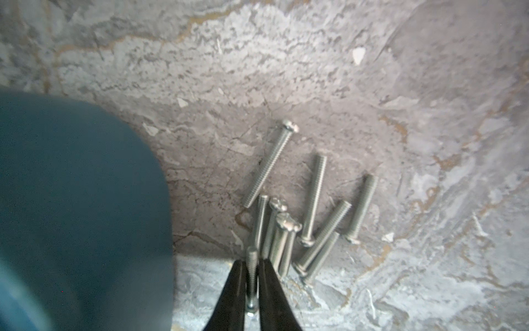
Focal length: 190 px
axial distance tip to the screws @ x=314, y=197 (inches) ... 0.4
side offset from the jaws to the screws @ x=314, y=197 (inches) ... 1.1 right
Own-frame vertical fingertip shift toward the screws @ x=314, y=197 ... up
